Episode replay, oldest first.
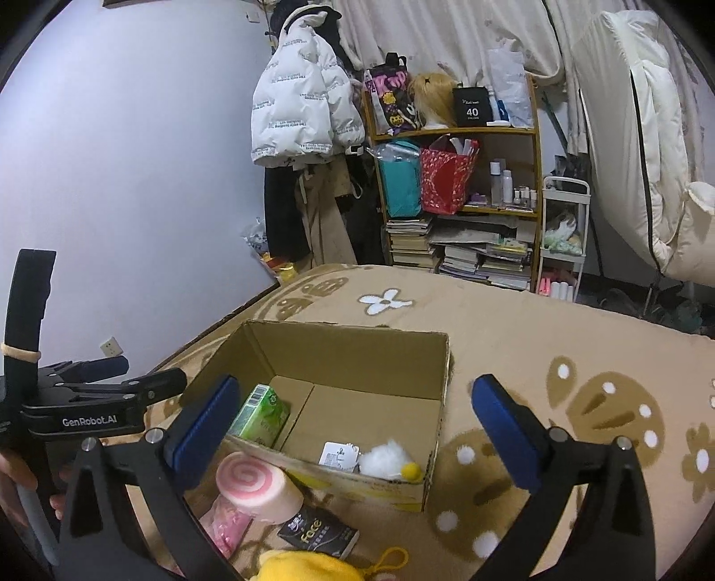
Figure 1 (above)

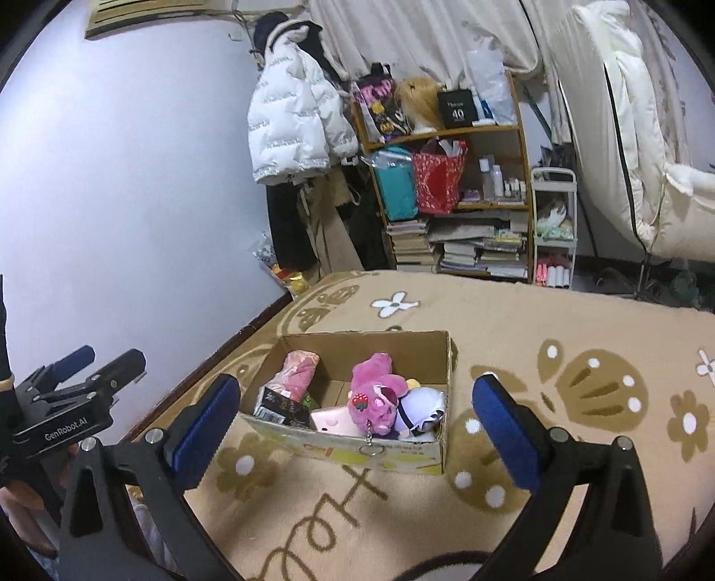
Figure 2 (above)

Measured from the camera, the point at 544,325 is 0.409 meters away.
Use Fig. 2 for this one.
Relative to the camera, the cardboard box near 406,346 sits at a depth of 0.346 meters.
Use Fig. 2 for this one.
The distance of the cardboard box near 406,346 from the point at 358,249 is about 1.092 meters.
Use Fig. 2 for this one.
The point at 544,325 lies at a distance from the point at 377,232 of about 1.103 meters.
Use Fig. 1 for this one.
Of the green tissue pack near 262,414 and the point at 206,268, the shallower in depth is the green tissue pack near 262,414.
